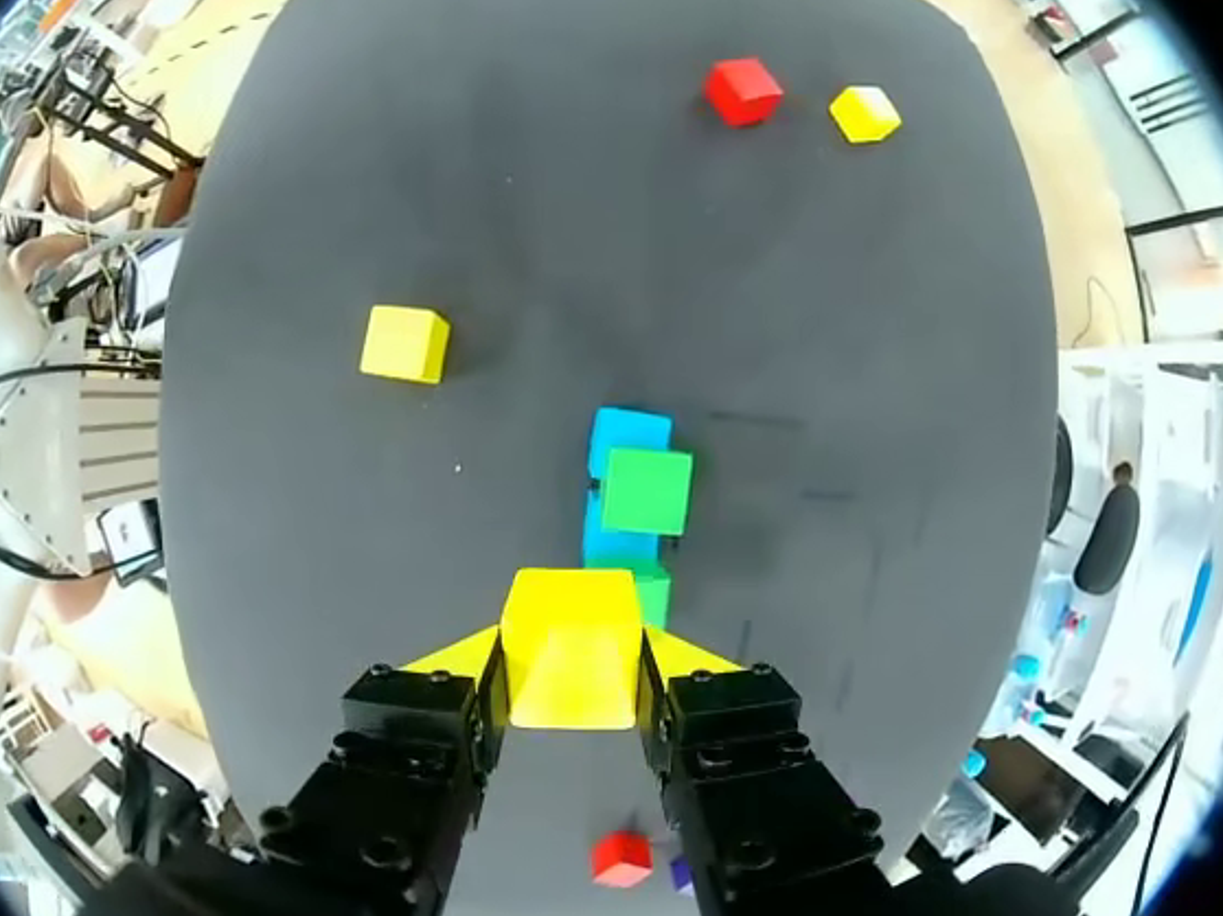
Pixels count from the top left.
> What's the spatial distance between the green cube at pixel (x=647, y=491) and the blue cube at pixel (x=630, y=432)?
35 mm.
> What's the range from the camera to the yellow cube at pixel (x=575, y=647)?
93 mm.
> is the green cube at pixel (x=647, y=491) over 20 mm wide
Yes.
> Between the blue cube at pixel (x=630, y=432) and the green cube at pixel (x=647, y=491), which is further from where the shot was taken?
The blue cube.
